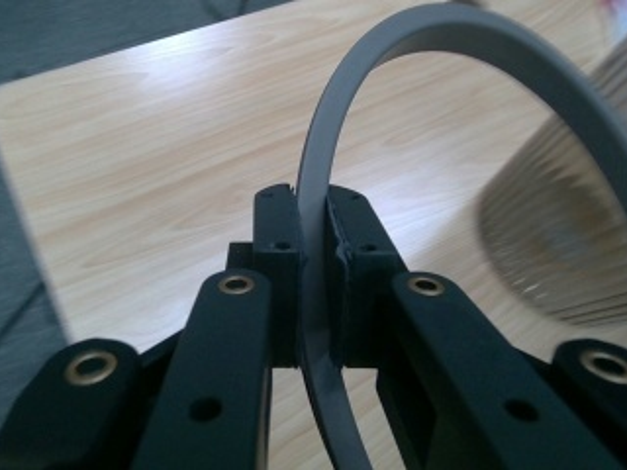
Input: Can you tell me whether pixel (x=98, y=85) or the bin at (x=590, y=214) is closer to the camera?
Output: bin at (x=590, y=214)
